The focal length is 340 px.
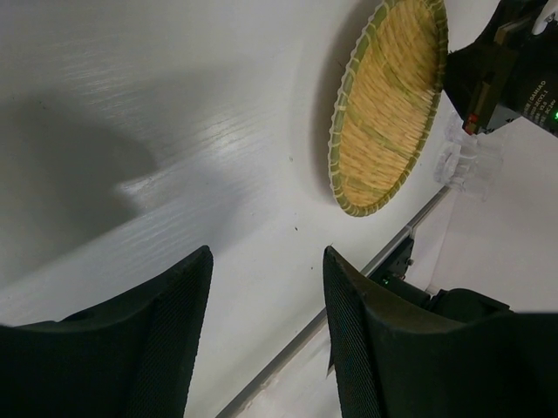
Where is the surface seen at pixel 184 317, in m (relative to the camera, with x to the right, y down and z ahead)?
(-0.030, 0.033, 0.108)

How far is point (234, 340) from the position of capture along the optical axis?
0.254 m

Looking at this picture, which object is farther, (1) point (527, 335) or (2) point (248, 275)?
(2) point (248, 275)

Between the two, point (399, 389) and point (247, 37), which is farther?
point (247, 37)

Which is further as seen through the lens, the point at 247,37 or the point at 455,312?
the point at 455,312

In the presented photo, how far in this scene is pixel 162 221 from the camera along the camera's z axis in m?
0.165

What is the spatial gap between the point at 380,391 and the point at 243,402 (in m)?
0.268

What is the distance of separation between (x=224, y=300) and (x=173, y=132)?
12.0 cm

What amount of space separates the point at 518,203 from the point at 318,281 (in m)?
0.433

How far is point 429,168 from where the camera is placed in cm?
46.5

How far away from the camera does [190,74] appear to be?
0.147 meters

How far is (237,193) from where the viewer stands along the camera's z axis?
197 millimetres

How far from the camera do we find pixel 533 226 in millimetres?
560

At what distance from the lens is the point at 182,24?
0.137 meters

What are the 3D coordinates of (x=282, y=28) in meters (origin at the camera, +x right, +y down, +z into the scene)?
(0.002, -0.095, 0.176)

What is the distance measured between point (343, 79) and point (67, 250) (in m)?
0.178

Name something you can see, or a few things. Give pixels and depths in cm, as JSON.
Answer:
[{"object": "metal rail", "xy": [384, 252], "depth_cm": 44.5}]

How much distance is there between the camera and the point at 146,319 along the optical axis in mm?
78
